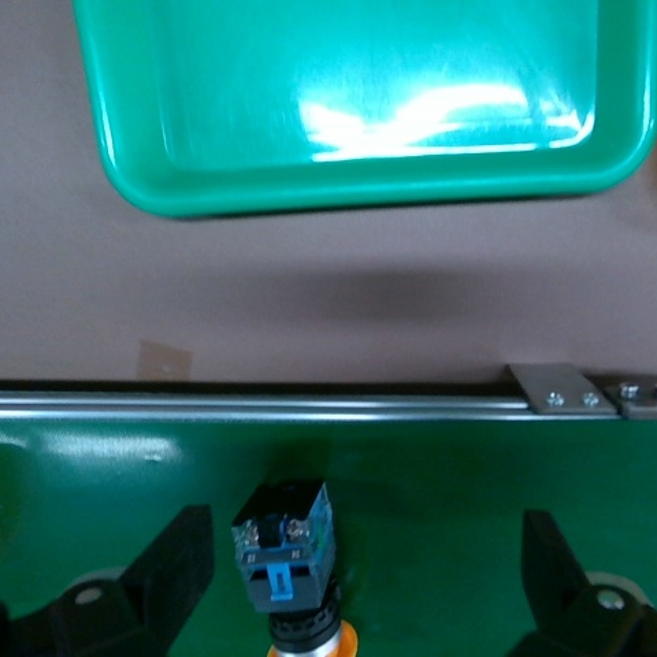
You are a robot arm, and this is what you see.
pointing at the tray seen at (247, 106): required horizontal and vertical move
In inches, please. Return JSON. Count right and up as positive.
Answer:
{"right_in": -3, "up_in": 6}
Need depth of the tray seen at (247, 106) from the camera. In inches, please. Return JSON.
Answer:
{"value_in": 10}
